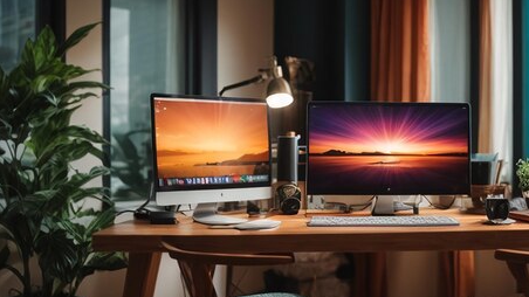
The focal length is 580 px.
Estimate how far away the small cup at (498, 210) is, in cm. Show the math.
Edge pixels: (497, 194), (497, 223)
Actual size ≈ 10.1 cm
Size in the image = 223 - 194 = 29 px
Distance = focal length · actual size / size in the image = 580 · 10.1 / 29 = 202.0 cm
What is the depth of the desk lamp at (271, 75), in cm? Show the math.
Edge pixels: (218, 96), (277, 60)
Actual size ≈ 29.4 cm
Size in the image = √((277 - 218)² + (96 - 60)²) = 69 px
Distance = focal length · actual size / size in the image = 580 · 29.4 / 69 = 247.1 cm
